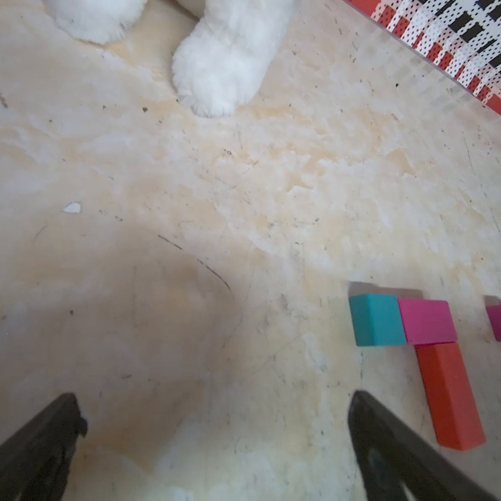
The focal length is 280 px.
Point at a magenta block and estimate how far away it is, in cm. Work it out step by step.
Position in the image: (426, 315)
Edge pixels: (426, 300), (429, 343)
Size in pixels = √((429 - 426)² + (343 - 300)²) = 43 px
Real size ≈ 2.8 cm
Distance from the camera = focal length × real size / size in pixels = 280 × 2.8 / 43 = 18.2 cm
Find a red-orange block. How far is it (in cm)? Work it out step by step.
Position in the image: (448, 390)
Edge pixels: (428, 401), (471, 390)
Size in pixels = √((471 - 428)² + (401 - 390)²) = 44 px
Real size ≈ 3.2 cm
Distance from the camera = focal length × real size / size in pixels = 280 × 3.2 / 44 = 20.4 cm
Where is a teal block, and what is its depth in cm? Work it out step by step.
Position in the image: (379, 329)
Edge pixels: (353, 324), (401, 317)
Size in pixels = √((401 - 353)² + (324 - 317)²) = 49 px
Real size ≈ 3.2 cm
Distance from the camera = focal length × real size / size in pixels = 280 × 3.2 / 49 = 18.3 cm
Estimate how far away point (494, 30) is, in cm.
42.3
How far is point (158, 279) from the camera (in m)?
0.139
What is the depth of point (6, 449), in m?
0.069
